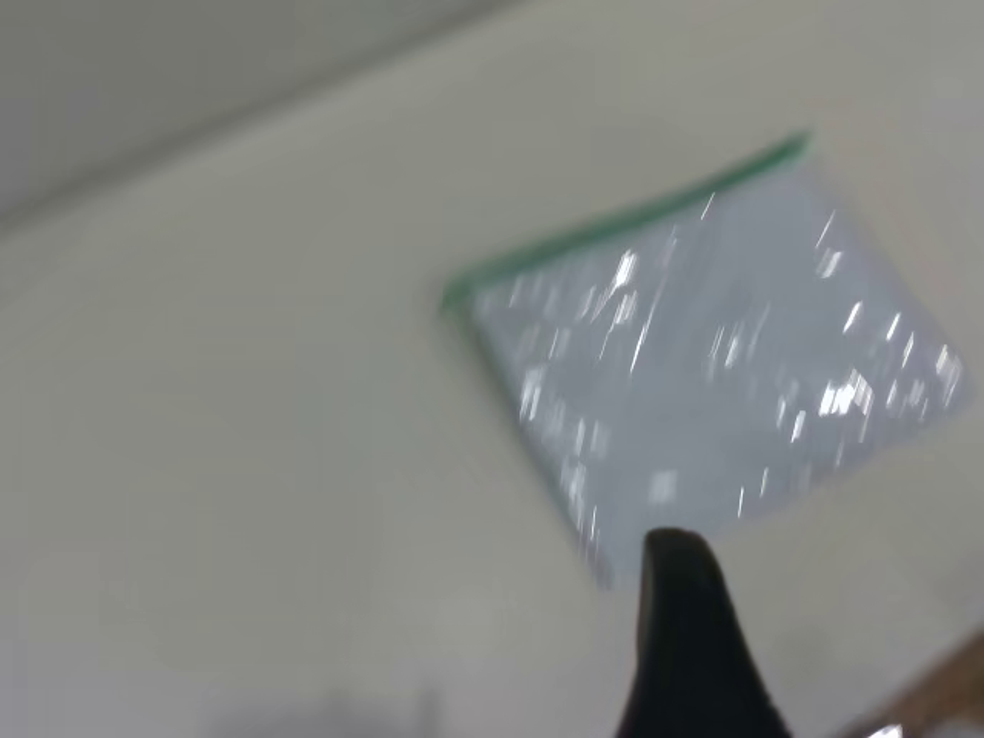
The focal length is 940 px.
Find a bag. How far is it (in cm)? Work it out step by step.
Position in the image: (706, 352)
Edge pixels: (634, 208), (790, 501)
Apparent size = √((790 - 634)² + (501 - 208)²) = 332 px
Physical size ≈ 23.8 cm
Distance = focal length · physical size / apparent size = 940 · 23.8 / 332 = 67.4 cm
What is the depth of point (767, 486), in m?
0.639
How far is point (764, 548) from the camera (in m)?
0.626
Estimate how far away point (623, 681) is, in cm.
58.7
